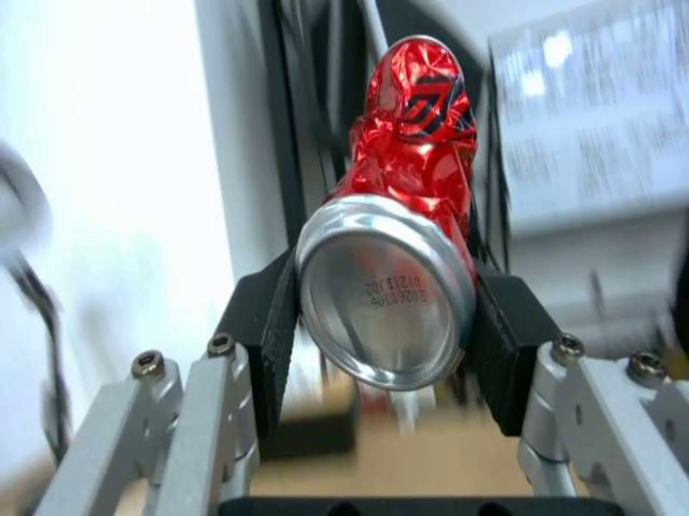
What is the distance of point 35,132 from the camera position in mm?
528

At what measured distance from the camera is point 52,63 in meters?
0.49

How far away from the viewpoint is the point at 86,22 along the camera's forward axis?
48.0 centimetres

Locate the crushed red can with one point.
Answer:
[409, 180]

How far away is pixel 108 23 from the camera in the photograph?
484 mm

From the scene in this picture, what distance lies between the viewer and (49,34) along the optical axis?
0.48 m

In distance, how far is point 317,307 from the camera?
0.11m
